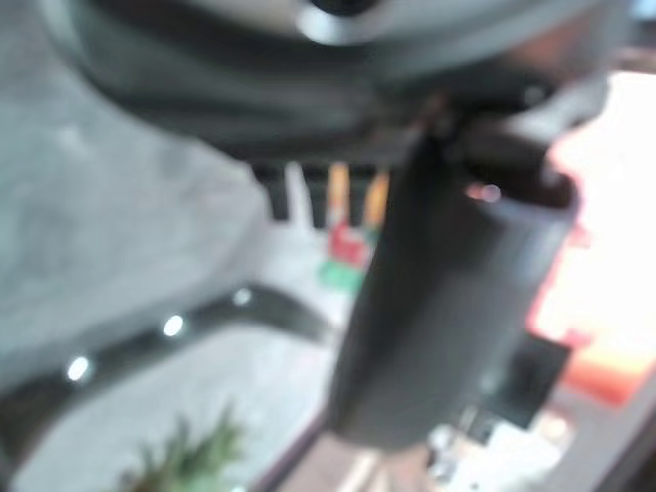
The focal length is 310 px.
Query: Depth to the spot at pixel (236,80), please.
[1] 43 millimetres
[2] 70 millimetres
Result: 1
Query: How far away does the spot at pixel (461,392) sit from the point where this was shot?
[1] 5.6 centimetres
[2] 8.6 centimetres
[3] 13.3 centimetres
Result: 1
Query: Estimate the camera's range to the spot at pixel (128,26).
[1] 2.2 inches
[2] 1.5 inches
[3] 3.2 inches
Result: 2
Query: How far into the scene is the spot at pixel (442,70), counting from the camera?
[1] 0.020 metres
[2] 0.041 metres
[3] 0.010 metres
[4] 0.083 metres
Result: 2
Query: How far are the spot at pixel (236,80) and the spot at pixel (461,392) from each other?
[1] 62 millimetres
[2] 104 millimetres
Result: 1
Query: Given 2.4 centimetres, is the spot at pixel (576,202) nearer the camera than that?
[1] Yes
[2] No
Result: 2
